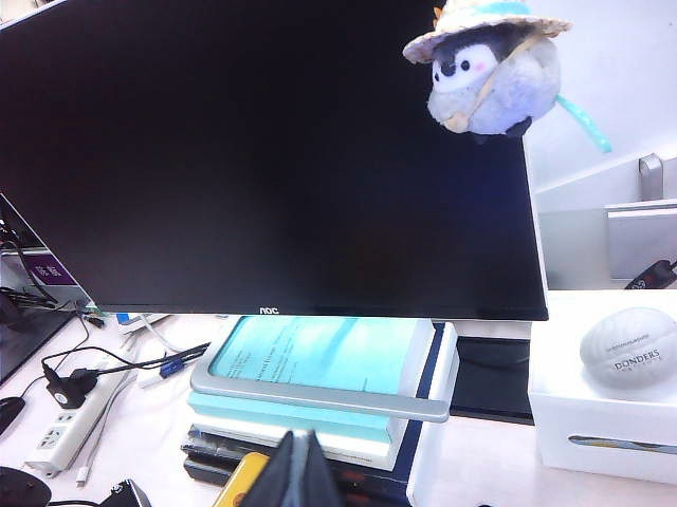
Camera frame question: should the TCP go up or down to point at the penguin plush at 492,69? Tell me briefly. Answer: Up in the wrist-cam view.
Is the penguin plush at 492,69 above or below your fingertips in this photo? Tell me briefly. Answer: In the photo, the penguin plush at 492,69 is above the fingertips.
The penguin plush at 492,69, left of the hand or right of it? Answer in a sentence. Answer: It's right for the penguin plush at 492,69.
